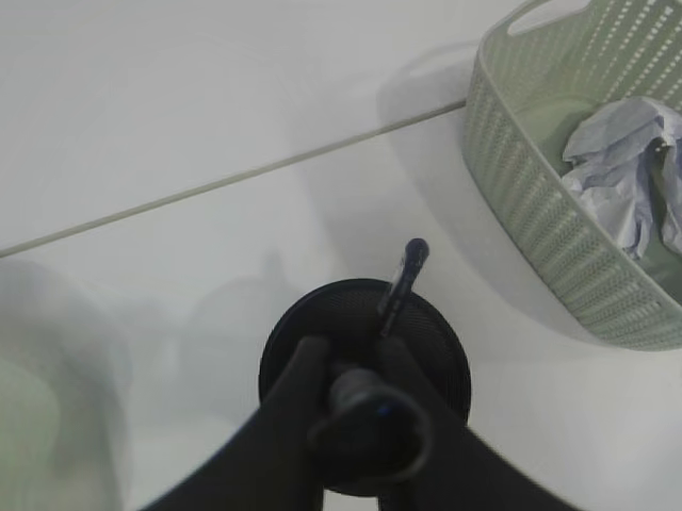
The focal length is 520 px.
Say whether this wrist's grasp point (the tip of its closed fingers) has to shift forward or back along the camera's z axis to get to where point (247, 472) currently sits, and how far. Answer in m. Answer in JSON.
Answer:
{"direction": "back", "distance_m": 0.051}

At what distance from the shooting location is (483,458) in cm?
7.3

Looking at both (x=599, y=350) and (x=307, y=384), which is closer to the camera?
(x=307, y=384)

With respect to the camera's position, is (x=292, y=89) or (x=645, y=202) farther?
(x=292, y=89)

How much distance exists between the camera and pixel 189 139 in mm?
377

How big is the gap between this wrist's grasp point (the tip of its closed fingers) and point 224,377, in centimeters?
20.2

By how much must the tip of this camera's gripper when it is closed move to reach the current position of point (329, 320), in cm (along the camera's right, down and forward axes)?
(-0.7, 0.4, 10.7)

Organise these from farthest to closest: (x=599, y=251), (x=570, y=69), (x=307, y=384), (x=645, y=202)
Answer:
(x=570, y=69) > (x=645, y=202) > (x=599, y=251) > (x=307, y=384)

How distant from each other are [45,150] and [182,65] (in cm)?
11.7

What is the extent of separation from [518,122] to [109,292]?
0.258m

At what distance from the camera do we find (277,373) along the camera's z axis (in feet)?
0.682

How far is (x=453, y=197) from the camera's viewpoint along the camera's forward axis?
367 mm

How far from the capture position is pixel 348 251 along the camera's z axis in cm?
34.4

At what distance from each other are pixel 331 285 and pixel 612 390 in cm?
19.7

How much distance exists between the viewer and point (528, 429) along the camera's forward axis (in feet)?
0.981

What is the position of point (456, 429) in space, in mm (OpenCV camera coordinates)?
(18, 29, 81)

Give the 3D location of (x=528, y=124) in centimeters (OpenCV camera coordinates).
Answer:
(13.9, -8.5, 39.4)

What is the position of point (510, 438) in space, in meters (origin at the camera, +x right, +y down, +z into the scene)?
(0.095, 0.112, 0.297)

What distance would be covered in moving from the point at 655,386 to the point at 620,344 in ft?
0.119

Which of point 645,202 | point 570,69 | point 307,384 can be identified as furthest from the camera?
point 570,69

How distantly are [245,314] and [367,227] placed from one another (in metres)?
0.099

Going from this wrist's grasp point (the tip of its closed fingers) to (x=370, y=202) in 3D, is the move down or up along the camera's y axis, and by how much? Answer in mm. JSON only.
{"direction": "up", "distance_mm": 56}

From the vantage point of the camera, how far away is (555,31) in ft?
1.131

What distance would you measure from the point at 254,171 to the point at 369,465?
308 mm

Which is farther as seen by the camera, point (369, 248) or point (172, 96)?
point (172, 96)

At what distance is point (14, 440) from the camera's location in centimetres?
27.8

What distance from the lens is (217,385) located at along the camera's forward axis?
301mm
